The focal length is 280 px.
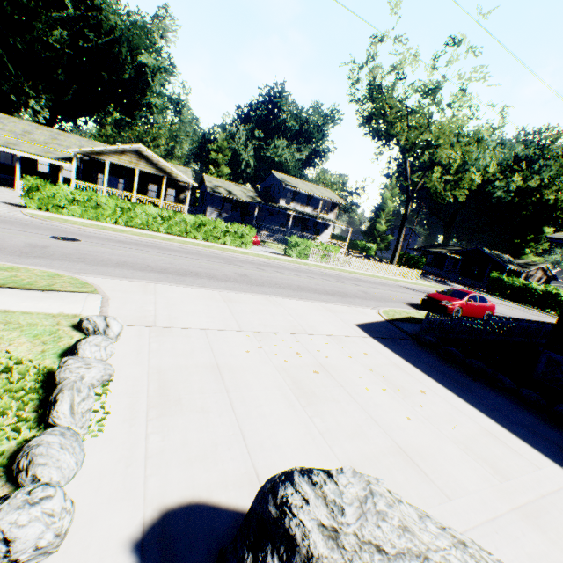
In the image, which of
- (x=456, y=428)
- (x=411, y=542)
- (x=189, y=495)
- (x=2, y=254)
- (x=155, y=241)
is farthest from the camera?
(x=155, y=241)

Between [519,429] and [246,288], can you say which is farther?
[246,288]

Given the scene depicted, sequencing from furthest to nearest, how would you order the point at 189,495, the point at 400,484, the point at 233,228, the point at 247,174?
1. the point at 247,174
2. the point at 233,228
3. the point at 400,484
4. the point at 189,495

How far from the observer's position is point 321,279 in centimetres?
1847

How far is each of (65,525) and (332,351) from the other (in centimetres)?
619

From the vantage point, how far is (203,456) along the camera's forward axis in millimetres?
3547

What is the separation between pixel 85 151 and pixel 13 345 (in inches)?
1086

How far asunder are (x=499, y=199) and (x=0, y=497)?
82.1 meters

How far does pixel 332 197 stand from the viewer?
1770 inches

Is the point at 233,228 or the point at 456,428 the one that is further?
the point at 233,228

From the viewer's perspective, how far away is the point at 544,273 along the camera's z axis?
1962 inches

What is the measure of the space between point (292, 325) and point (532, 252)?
80123 mm

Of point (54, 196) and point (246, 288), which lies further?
point (54, 196)

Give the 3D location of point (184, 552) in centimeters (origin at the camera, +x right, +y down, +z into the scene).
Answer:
(-88, 244, 254)

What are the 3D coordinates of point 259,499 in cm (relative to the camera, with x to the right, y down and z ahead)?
(-17, 176, 228)

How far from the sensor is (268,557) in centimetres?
187

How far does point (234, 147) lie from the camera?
5525cm

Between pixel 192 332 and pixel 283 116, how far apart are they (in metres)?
62.5

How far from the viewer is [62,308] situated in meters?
6.17

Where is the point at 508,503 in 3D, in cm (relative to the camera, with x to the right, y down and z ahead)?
(320, 314, 398)

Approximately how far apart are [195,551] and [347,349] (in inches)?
240

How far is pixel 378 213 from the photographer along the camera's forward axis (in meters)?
66.2

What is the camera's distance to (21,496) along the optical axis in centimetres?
224
